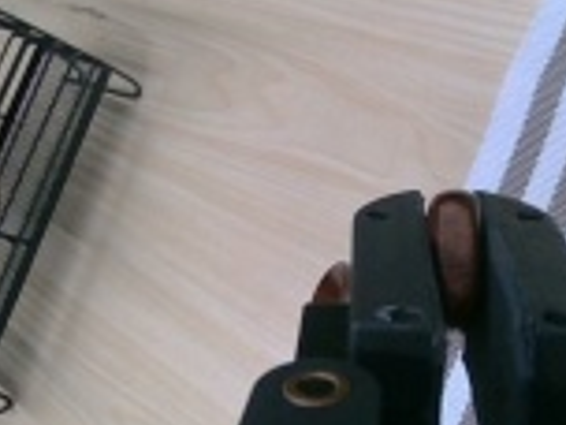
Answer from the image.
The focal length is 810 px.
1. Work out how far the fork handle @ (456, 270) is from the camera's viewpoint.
10.1 cm
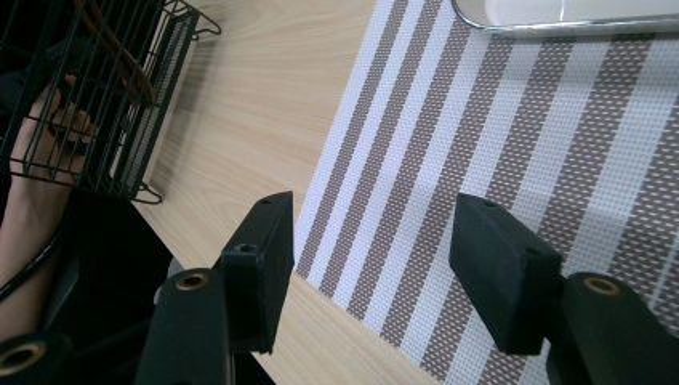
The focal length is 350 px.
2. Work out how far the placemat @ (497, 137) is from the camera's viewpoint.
14.2 cm
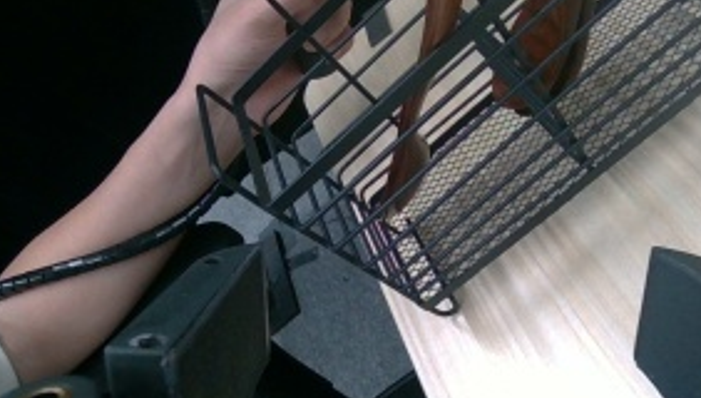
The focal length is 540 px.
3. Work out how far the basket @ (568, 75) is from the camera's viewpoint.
22.5 cm
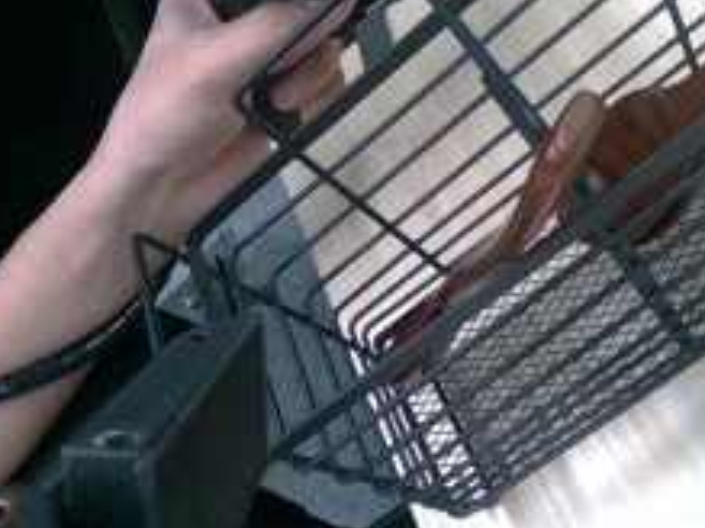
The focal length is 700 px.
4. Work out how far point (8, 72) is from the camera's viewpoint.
109.6 cm
